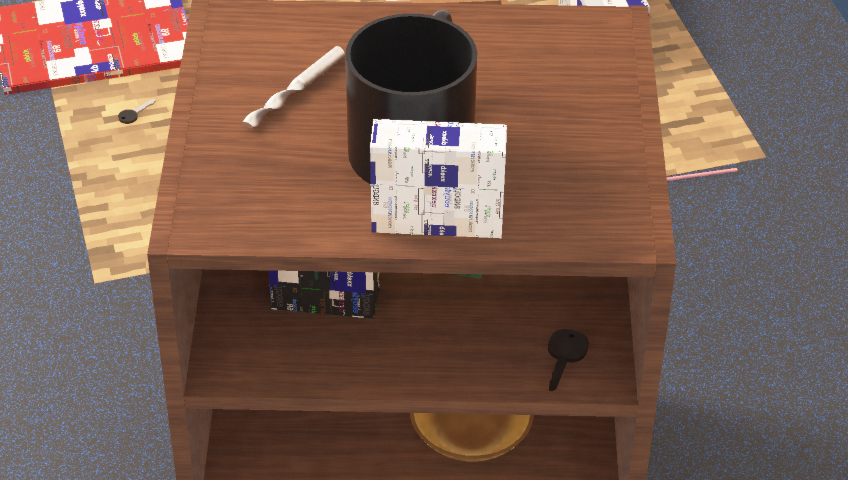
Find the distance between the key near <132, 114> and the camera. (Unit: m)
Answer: 1.91 metres
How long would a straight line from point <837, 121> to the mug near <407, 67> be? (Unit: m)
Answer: 0.79 metres
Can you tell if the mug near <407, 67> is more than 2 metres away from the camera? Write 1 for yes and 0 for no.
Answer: 0
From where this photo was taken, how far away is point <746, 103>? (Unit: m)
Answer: 1.94 metres
